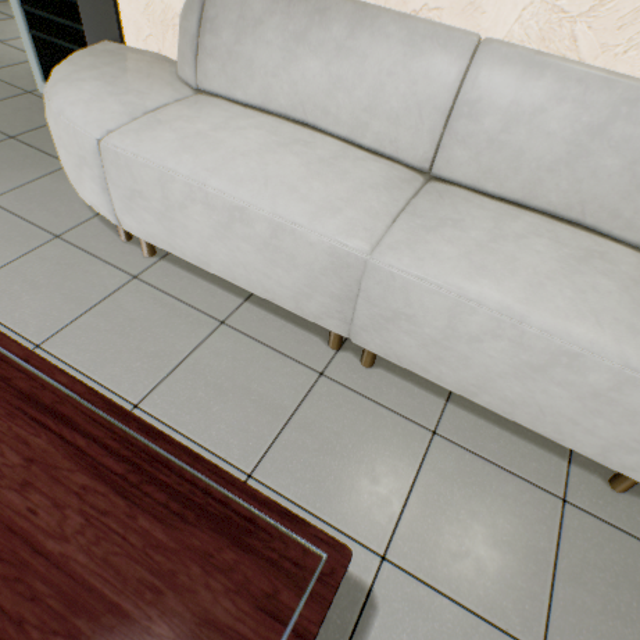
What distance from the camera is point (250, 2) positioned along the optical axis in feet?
6.05

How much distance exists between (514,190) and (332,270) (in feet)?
2.57

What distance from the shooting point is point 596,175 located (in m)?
1.52

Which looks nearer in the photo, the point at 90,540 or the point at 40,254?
the point at 90,540

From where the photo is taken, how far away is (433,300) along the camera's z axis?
1.43 meters

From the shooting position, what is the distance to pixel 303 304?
1767mm

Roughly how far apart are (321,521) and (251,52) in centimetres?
189

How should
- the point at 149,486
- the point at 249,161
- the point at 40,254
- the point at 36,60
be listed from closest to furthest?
the point at 149,486 < the point at 249,161 < the point at 40,254 < the point at 36,60

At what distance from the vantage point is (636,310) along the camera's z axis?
4.43ft

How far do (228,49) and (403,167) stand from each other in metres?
0.94

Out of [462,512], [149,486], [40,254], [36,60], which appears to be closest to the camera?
[149,486]

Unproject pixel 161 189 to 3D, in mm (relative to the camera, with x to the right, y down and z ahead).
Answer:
(-619, -515, 1754)

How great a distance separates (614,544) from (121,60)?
9.61 ft

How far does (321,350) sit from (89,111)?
1.40 meters

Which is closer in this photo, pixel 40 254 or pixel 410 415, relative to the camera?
pixel 410 415

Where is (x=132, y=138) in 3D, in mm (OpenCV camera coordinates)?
(-746, -729, 1780)

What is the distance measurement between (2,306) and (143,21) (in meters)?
1.68

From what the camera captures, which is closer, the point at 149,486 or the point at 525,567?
the point at 149,486

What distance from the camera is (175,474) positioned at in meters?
0.97

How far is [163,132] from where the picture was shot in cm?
180

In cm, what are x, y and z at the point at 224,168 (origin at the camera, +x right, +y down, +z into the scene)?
(-36, -57, 167)

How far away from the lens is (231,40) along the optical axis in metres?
1.92

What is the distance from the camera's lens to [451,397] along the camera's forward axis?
1.83 m
